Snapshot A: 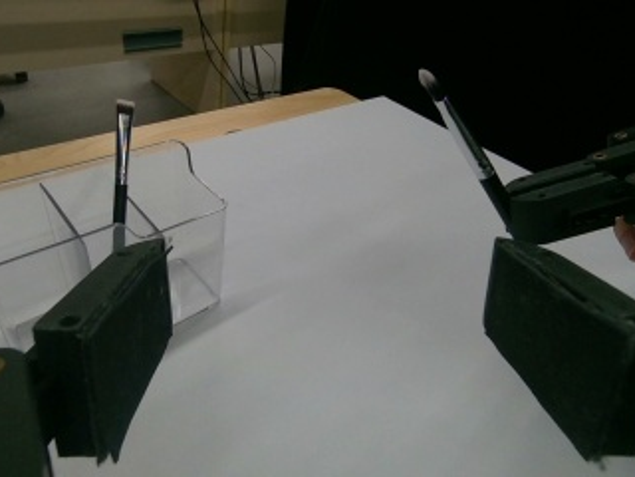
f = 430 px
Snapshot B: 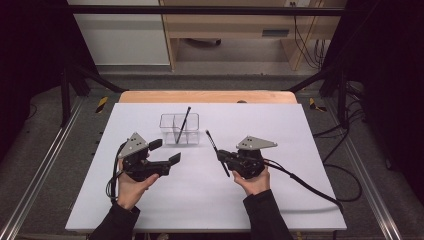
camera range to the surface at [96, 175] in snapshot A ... 24.1 centimetres
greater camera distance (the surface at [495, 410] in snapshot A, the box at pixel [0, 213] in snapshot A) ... the surface at [495, 410] in snapshot A
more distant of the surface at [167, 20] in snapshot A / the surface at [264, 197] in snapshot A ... the surface at [167, 20] in snapshot A
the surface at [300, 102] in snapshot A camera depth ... 65.4 centimetres
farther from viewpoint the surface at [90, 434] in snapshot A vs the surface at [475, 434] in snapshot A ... the surface at [475, 434] in snapshot A
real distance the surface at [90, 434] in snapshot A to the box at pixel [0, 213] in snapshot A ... 19.8 centimetres
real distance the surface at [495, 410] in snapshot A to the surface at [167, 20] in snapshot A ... 155.3 centimetres
